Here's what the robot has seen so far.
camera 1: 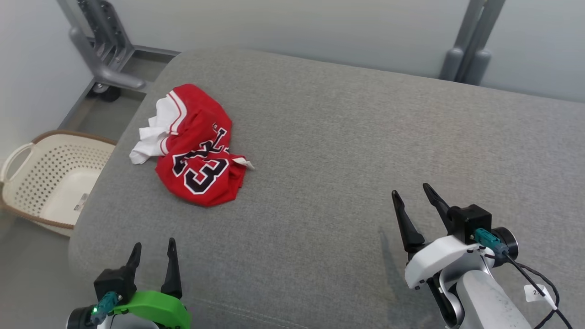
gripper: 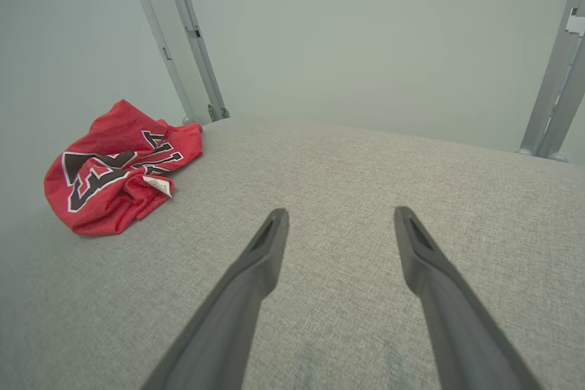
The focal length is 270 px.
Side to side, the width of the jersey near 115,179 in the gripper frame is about 0.114 m.
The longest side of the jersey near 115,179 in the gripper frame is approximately 0.160 m.
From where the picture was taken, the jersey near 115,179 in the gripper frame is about 0.272 m away.
